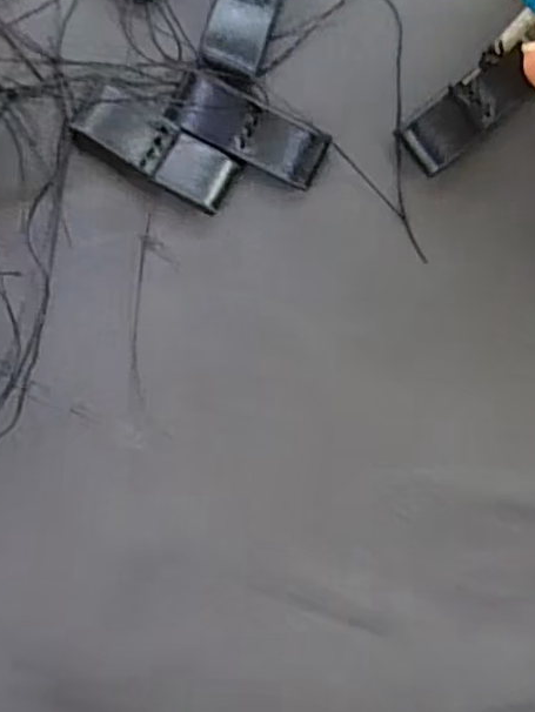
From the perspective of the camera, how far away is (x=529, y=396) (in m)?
0.14

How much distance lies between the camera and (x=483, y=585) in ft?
0.47

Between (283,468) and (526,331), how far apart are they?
0.05m

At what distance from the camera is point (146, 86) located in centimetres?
13.2

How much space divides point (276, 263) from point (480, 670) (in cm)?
8.6

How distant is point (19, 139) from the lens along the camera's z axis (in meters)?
0.13

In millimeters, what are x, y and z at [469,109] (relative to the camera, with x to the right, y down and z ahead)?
(35, -43, 126)

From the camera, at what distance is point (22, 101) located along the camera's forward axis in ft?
0.42

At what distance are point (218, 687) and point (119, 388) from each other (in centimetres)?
5.9

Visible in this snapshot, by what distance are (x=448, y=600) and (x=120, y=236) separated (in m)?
0.09

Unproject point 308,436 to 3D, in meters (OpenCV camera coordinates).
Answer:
(0.008, 0.015, 0.144)

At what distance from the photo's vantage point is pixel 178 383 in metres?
0.14

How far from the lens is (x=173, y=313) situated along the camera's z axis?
0.14 metres

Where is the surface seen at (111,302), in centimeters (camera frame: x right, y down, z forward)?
(-2.8, -1.0, 13.8)

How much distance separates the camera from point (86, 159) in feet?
0.43

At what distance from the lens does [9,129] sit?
0.430 ft

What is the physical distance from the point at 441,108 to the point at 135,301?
0.213 ft
